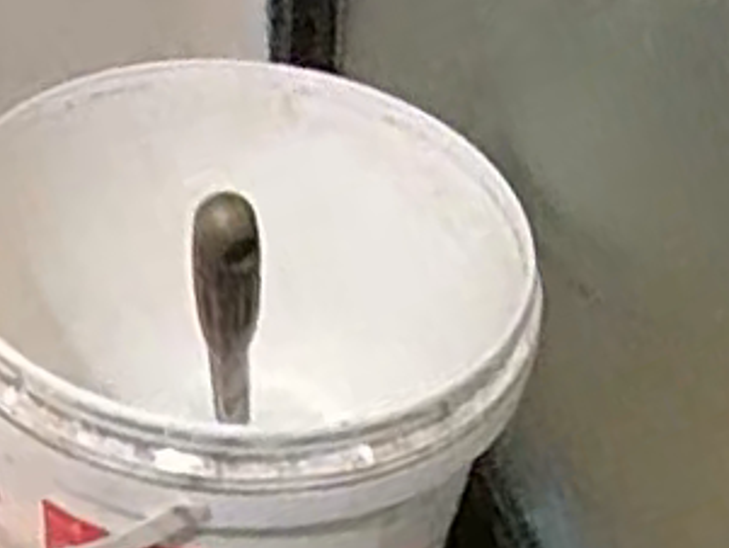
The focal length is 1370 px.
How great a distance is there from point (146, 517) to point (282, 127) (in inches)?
12.07

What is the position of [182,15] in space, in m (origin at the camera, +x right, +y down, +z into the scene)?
(-0.168, -0.239, 1.269)

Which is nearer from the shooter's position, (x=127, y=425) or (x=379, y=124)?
(x=127, y=425)

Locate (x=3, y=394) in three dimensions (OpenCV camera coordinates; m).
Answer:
(-0.163, 0.054, 0.607)

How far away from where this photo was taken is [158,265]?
2.994ft

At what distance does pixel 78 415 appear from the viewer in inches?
23.10

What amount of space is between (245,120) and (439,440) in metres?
0.28

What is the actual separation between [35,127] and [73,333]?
188 millimetres

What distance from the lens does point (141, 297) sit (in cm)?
93.0

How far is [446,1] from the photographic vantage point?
109.1 centimetres

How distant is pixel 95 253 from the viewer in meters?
0.90

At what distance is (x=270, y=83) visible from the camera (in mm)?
812

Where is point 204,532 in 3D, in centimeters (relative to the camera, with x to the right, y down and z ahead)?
(-7.2, 11.7, 61.3)

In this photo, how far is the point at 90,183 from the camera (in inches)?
33.60

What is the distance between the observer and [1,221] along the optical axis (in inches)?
34.52

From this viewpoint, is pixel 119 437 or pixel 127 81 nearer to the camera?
pixel 119 437

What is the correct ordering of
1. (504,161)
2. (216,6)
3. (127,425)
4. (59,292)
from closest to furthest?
(127,425)
(504,161)
(59,292)
(216,6)

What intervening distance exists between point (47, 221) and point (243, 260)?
493mm

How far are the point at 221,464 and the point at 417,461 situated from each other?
91mm

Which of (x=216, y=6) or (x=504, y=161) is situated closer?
(x=504, y=161)

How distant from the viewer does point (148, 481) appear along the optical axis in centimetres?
59.1

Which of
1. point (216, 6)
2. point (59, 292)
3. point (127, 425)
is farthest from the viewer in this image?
point (216, 6)

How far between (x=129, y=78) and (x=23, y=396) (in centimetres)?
25.4
